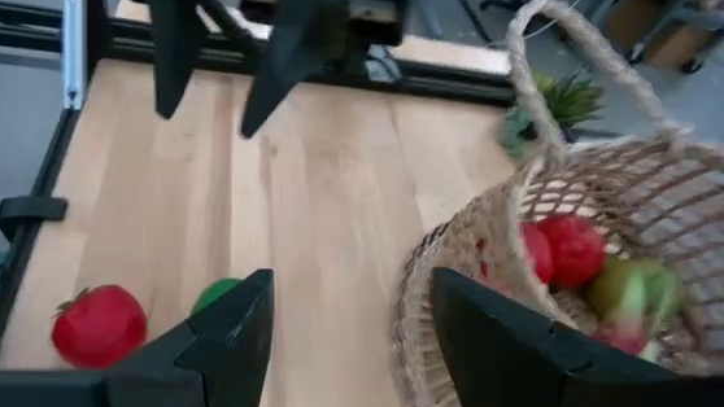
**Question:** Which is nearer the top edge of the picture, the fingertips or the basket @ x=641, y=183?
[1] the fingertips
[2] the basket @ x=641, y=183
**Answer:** 2

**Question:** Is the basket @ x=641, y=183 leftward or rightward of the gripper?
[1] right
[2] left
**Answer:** 1

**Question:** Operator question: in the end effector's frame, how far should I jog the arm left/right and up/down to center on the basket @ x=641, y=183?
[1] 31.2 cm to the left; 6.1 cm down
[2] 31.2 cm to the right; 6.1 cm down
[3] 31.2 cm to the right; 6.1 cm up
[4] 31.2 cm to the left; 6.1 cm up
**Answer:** 2

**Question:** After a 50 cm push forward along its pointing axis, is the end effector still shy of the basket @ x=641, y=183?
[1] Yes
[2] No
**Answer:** 2

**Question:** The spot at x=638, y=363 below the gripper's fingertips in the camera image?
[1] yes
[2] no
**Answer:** 1

